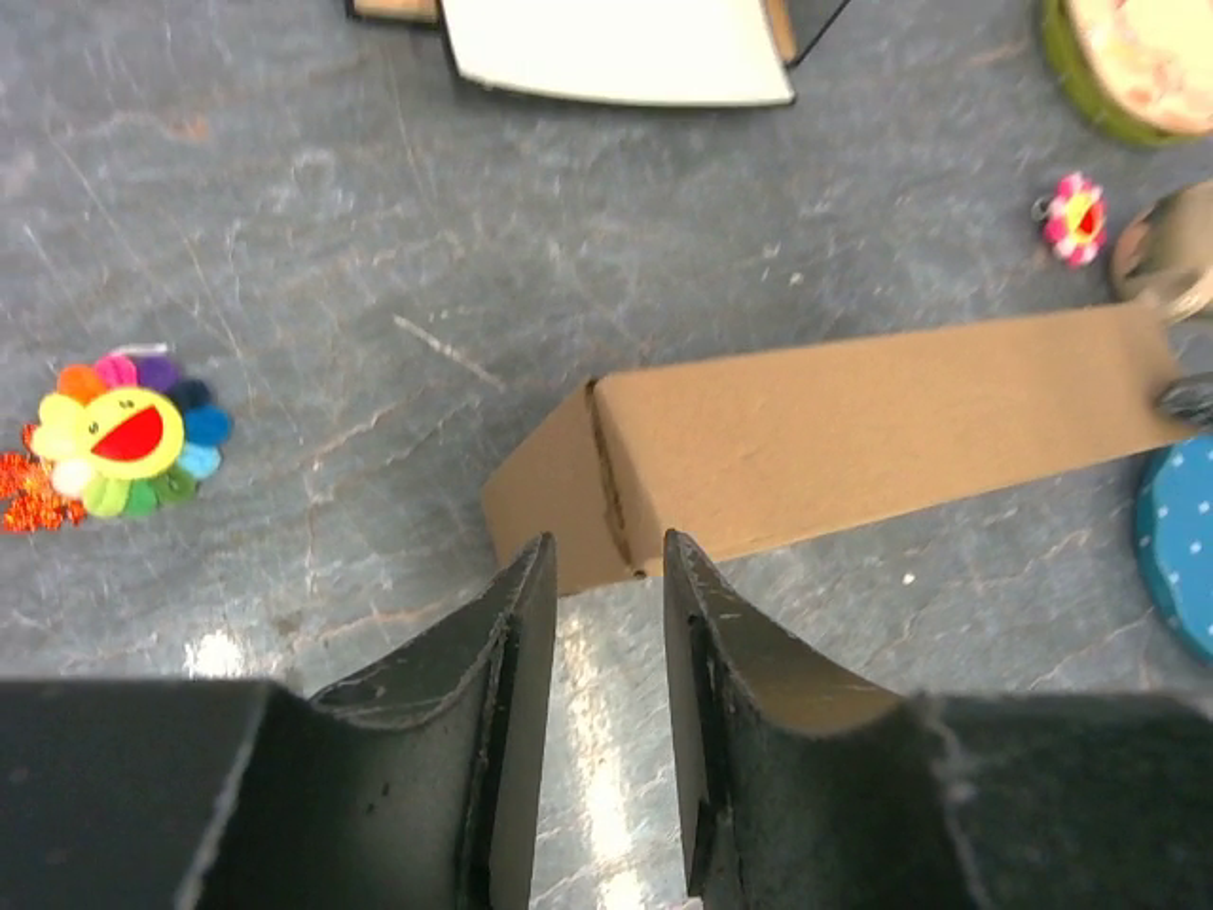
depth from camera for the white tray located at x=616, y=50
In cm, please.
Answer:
roughly 43.2 cm
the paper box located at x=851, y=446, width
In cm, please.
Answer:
roughly 6.0 cm
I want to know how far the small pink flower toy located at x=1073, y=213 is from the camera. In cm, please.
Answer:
roughly 56.0 cm
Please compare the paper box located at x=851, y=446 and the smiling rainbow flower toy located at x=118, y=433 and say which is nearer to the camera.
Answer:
the paper box
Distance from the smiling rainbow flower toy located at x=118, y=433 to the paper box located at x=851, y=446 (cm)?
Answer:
roughly 30.0 cm
